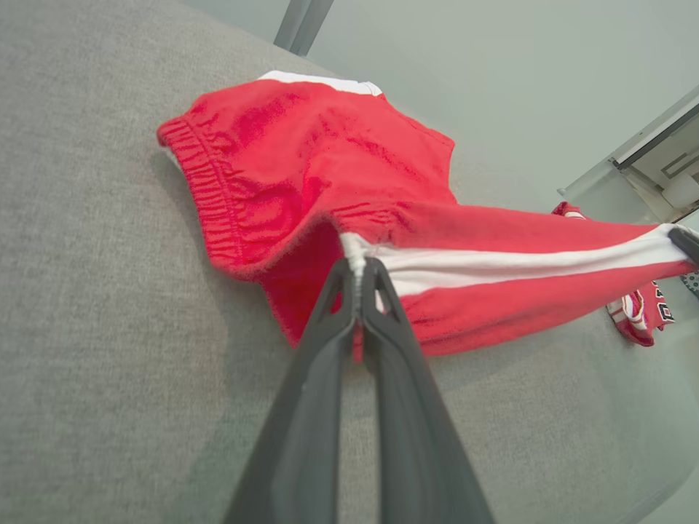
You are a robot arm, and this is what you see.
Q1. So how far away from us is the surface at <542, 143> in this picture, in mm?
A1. Around 1030 millimetres.

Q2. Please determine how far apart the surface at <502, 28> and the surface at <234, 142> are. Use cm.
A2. Estimated: 76.4 centimetres.

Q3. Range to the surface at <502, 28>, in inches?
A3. I'd estimate 27.9 inches.

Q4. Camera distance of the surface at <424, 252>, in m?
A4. The depth is 0.156 metres.

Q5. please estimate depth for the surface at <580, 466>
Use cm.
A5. I'd estimate 24.8 centimetres.

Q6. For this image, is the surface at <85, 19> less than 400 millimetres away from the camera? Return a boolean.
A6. true

